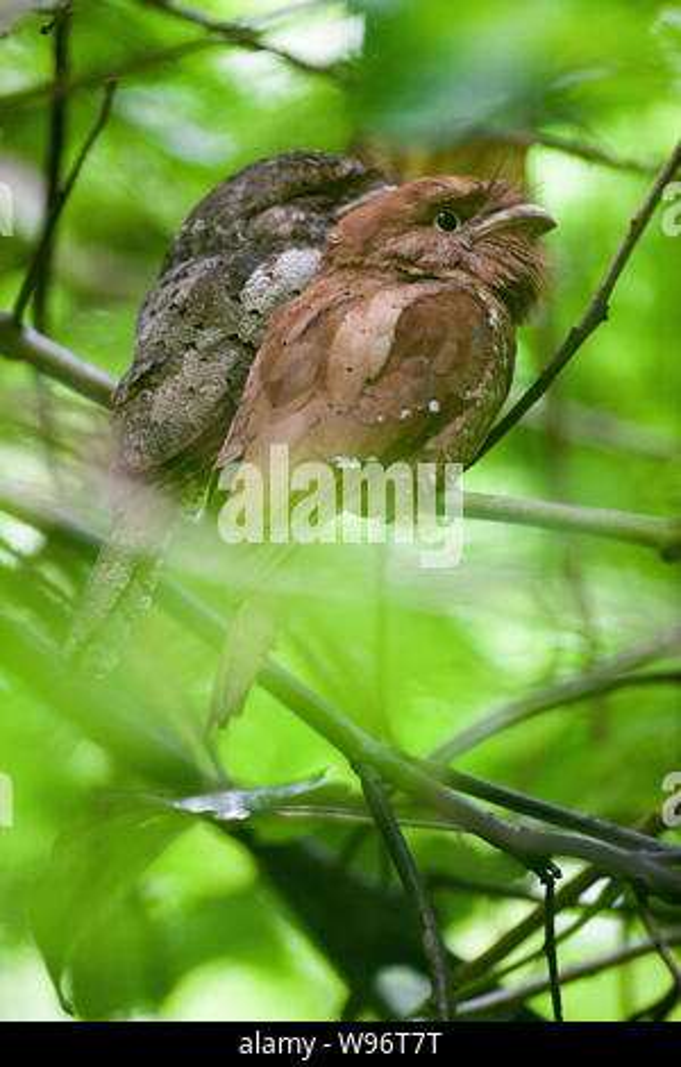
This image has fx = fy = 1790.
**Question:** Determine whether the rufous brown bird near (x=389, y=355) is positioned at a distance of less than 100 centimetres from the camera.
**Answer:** Yes.

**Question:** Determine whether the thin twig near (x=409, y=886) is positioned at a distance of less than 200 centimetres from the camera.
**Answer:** Yes.

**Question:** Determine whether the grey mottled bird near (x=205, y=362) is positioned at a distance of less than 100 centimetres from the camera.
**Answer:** Yes.

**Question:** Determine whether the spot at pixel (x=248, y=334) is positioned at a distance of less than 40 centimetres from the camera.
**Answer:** No.

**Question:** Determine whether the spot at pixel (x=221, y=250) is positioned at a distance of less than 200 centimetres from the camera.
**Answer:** Yes.

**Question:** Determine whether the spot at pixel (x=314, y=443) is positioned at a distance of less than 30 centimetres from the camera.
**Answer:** No.

